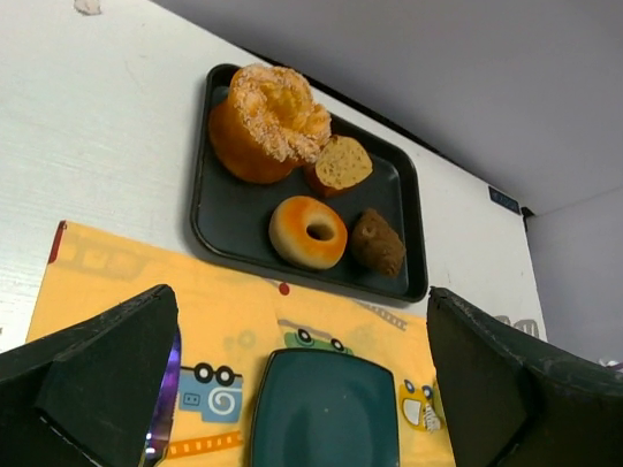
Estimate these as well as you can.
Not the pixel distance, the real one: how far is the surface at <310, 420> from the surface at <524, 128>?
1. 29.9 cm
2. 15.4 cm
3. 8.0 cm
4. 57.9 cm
4.
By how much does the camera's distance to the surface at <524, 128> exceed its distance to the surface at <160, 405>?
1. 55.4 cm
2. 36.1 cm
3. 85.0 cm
2.
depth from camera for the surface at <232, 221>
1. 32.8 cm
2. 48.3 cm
2.
